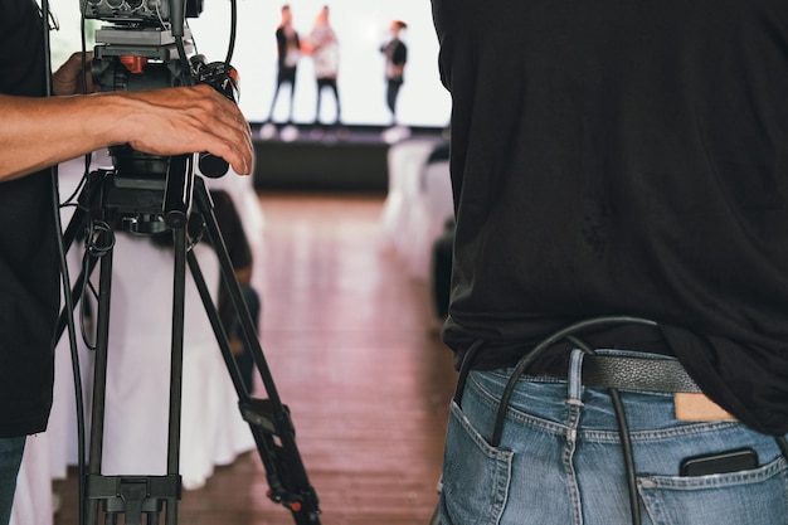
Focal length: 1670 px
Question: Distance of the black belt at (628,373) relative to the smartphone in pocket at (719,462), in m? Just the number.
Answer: 0.1

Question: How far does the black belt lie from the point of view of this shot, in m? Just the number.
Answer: 1.5

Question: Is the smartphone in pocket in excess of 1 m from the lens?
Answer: Yes.

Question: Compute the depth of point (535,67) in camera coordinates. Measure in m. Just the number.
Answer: 1.5

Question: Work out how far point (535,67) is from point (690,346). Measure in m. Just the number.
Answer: 0.3

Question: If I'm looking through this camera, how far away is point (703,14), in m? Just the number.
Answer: 1.5

